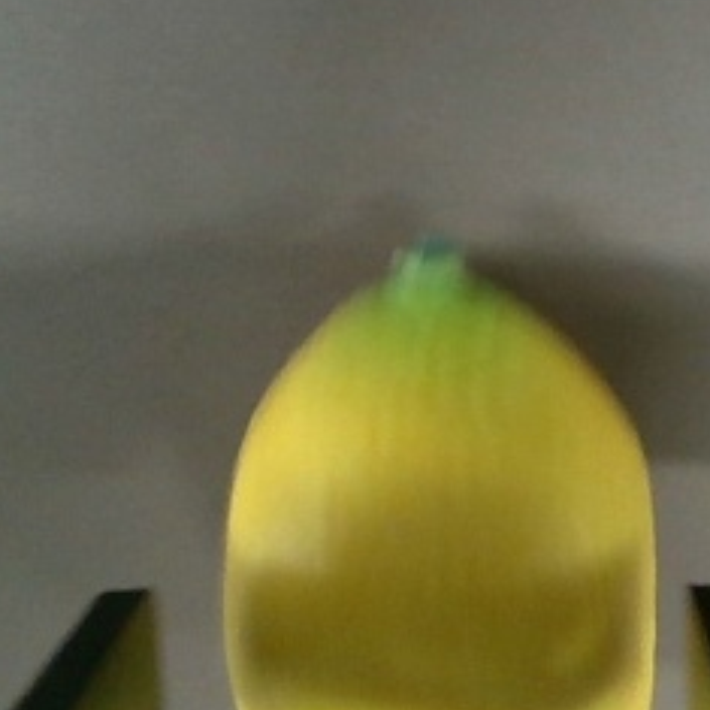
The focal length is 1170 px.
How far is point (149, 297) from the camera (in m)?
0.206
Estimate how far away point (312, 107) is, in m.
0.186
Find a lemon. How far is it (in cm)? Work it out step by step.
Pixel: (442, 503)
Endpoints: (225, 563), (654, 563)
Apparent size = 654 - 225 = 429 px
Physical size ≈ 6.2 cm
Distance = focal length · physical size / apparent size = 1170 · 6.2 / 429 = 16.9 cm
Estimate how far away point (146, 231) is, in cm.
20.0
